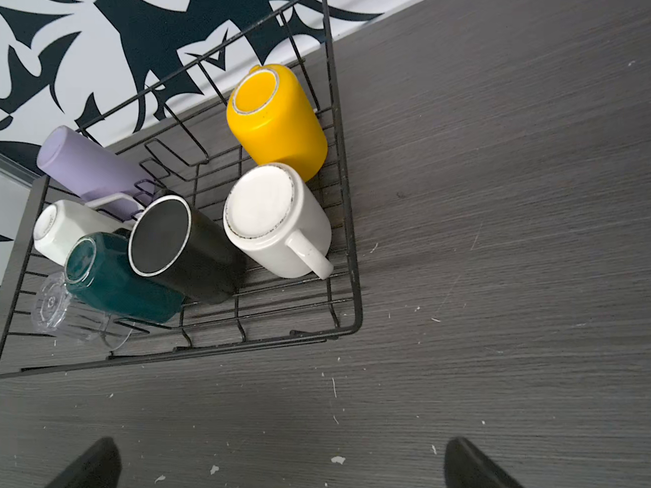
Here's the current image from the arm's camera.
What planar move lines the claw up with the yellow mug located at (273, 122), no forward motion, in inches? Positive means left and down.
0.6, -2.2
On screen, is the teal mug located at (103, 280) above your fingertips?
yes
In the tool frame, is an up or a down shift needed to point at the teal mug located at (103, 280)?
down
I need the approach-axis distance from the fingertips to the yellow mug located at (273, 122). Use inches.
10.8
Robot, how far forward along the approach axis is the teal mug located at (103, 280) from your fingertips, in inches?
8.7
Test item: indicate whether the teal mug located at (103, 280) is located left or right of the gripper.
left
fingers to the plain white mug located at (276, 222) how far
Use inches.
7.9
